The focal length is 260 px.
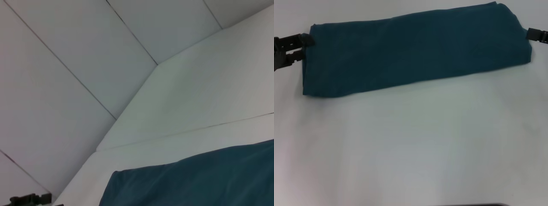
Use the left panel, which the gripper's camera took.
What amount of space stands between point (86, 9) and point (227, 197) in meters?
1.034

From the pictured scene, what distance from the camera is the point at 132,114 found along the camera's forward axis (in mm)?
1059

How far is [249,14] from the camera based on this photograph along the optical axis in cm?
103.3

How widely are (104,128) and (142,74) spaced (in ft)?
1.171

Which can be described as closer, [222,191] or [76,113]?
[222,191]

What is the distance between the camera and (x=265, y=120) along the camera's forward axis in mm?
473

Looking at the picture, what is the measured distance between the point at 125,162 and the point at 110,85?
1.675 feet

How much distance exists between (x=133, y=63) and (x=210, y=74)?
0.545m

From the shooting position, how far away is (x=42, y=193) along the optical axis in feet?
3.159

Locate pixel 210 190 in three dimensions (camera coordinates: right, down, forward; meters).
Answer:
(0.116, 0.139, 0.425)

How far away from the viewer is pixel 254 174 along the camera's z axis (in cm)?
38.4

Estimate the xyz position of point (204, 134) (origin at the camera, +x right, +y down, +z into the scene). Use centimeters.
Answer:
(14.4, 6.6, 57.3)

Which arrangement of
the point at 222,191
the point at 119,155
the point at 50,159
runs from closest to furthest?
the point at 222,191, the point at 119,155, the point at 50,159

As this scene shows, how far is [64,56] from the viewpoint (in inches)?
42.09

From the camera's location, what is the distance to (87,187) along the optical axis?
81.6cm

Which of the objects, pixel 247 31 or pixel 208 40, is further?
pixel 208 40

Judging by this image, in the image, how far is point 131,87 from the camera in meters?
1.255

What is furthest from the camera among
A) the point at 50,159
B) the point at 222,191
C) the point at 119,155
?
the point at 50,159

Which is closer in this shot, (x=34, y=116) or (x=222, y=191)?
(x=222, y=191)

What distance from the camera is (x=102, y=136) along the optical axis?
1.124 meters

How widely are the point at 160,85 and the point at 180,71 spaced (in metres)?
0.102

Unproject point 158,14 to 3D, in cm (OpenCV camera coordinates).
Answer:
(8.5, -41.1, 119.7)

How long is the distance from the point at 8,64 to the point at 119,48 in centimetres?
50.1
